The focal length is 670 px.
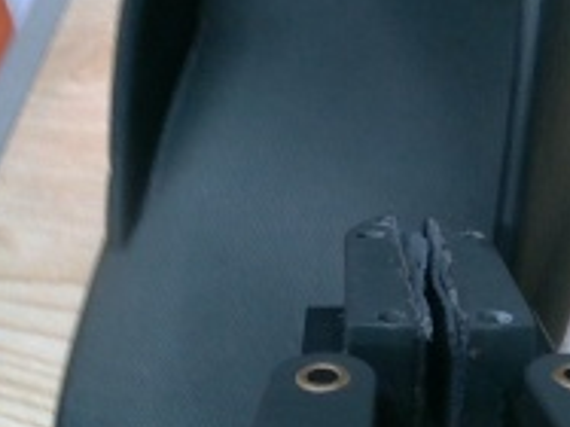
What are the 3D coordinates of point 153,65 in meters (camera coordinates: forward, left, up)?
(0.169, 0.031, 0.036)

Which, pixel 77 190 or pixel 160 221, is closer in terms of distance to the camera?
pixel 160 221

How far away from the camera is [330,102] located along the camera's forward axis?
15.0 cm

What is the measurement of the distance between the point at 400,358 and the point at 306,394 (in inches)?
0.54

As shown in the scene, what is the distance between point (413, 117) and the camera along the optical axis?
13.7 centimetres

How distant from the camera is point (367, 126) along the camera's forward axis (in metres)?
0.142

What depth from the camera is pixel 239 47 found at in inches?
6.70

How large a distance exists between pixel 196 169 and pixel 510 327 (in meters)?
0.103

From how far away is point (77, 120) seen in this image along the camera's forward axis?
0.201 metres

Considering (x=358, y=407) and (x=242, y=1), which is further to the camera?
(x=242, y=1)

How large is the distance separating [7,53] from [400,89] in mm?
126

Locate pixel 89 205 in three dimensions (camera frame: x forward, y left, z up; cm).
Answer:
(18.4, 5.1, 0.2)

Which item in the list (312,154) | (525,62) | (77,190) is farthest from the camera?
(77,190)

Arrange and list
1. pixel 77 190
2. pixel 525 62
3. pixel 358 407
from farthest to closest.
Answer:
pixel 77 190
pixel 525 62
pixel 358 407

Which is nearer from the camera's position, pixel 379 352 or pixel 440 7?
pixel 379 352

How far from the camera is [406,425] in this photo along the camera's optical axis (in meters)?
0.075

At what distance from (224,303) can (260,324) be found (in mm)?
11

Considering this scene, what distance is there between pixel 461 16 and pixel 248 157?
0.186ft

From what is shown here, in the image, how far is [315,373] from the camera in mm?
71

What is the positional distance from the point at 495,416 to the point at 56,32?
19.5 centimetres

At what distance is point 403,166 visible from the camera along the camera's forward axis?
132 mm

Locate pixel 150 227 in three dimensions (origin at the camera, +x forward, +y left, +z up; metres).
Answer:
(0.160, 0.031, -0.003)

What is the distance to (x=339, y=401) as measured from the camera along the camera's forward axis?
65 mm
